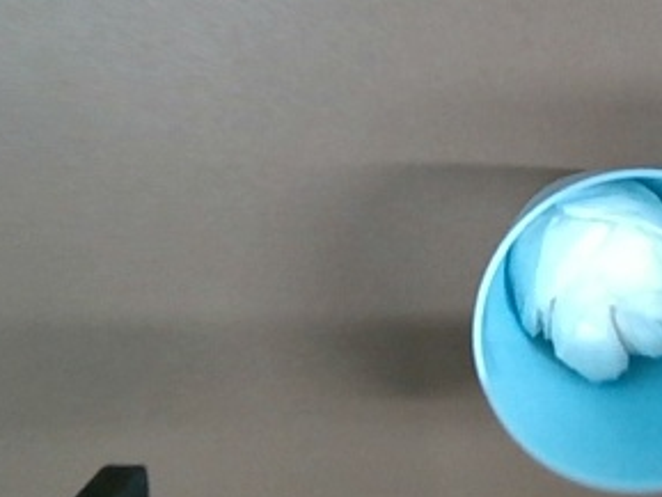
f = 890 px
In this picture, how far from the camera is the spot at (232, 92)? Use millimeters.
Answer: 285 millimeters
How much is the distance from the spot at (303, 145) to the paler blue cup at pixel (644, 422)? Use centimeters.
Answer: 13.3 centimeters
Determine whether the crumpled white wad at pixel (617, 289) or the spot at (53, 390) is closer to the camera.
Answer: The crumpled white wad at pixel (617, 289)
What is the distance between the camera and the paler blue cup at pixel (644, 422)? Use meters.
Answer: 0.230 meters
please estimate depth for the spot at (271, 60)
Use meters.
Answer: 0.281 meters
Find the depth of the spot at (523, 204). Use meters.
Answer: 0.279 meters
